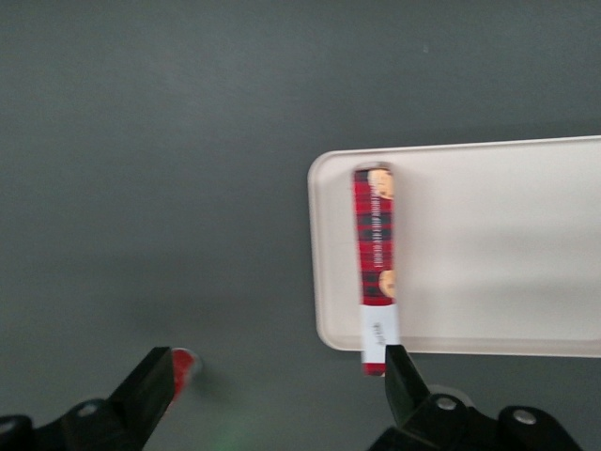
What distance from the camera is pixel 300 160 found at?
1.473 ft

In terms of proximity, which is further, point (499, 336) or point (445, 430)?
point (499, 336)

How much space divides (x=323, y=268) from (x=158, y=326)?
26.5 centimetres

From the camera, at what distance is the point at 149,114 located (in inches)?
18.31

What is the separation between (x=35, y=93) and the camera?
48.3 cm

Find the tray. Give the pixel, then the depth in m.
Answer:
(488, 244), 0.433 m

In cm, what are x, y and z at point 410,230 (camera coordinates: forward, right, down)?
(44.5, 13.2, 0.0)

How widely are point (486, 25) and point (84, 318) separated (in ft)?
2.157

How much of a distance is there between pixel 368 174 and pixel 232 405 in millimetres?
406

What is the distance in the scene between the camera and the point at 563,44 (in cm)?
37.8

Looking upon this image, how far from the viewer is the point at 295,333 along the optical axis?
0.504m

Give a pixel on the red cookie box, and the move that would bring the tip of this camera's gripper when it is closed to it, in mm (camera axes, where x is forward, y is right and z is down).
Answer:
(375, 267), offset (226, 89, -13)

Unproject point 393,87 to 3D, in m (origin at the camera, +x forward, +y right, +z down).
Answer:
(0.414, 0.103, -0.163)

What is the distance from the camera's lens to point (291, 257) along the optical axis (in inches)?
18.88

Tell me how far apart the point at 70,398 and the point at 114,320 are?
17.7cm

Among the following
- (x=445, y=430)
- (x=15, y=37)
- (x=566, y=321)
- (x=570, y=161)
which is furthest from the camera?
(x=15, y=37)

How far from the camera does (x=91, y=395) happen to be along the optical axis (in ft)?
1.922

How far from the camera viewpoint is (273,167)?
456 millimetres

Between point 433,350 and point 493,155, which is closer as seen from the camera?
point 493,155
